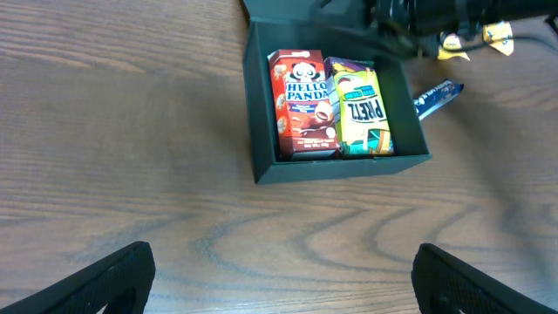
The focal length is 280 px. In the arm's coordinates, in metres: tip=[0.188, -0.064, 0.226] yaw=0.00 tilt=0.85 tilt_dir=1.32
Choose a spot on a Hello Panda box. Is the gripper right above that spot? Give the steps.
Hello Panda box: at (307, 133)
Going straight down, the gripper lands at: (221, 261)
Error right in the picture ~ 0.086 m
Error up in the picture ~ 0.144 m
Picture right, in the arm's axes = (cos(yaw), sin(yaw)) = (cos(0.00), sin(0.00)) = (1.000, 0.000)
Picture up, in the arm's axes = (-sin(yaw), cos(yaw)) = (0.000, 1.000)
Move = error right * picture right + error up * picture up = 0.086 * (1.000, 0.000) + 0.144 * (0.000, 1.000) = (0.086, 0.144) m
New position = tip + move = (0.188, -0.064) + (0.086, 0.144) = (0.274, 0.080) m
Distance to move = sqrt(0.086**2 + 0.144**2) = 0.168 m
Lined up (within 0.02 m)? 0.168 >= 0.02, so no
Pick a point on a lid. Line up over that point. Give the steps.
Lid: at (342, 13)
Going straight down, the gripper lands at: (221, 261)
Error right in the picture ~ 0.129 m
Error up in the picture ~ 0.315 m
Picture right, in the arm's axes = (cos(yaw), sin(yaw)) = (cos(0.00), sin(0.00)) = (1.000, 0.000)
Picture up, in the arm's axes = (-sin(yaw), cos(yaw)) = (0.000, 1.000)
Move = error right * picture right + error up * picture up = 0.129 * (1.000, 0.000) + 0.315 * (0.000, 1.000) = (0.129, 0.315) m
New position = tip + move = (0.188, -0.064) + (0.129, 0.315) = (0.317, 0.251) m
Distance to move = sqrt(0.129**2 + 0.315**2) = 0.340 m
Lined up to begin with (within 0.02 m)? 0.340 >= 0.02, so no
